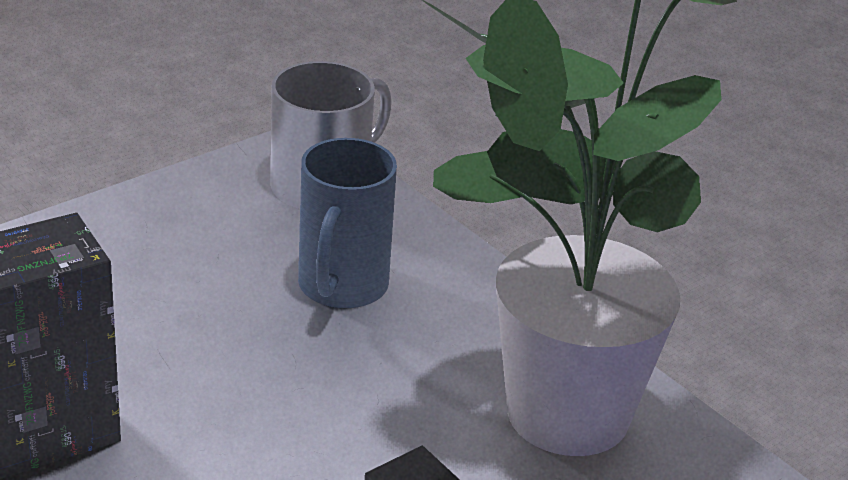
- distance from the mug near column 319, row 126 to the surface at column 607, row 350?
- About 0.38 m.
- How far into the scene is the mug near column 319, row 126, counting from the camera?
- About 1.36 m.
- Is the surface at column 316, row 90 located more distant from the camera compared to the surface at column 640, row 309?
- Yep.
